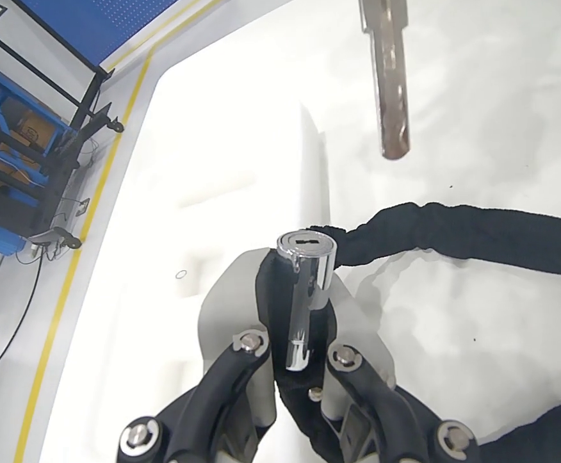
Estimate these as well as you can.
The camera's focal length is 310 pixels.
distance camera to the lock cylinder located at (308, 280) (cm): 10.1
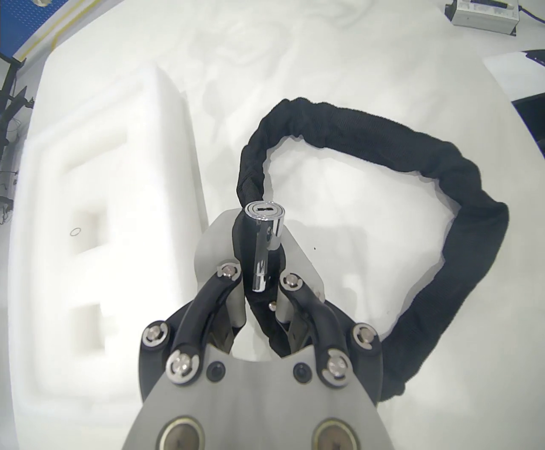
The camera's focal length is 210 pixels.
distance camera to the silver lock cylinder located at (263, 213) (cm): 10.4
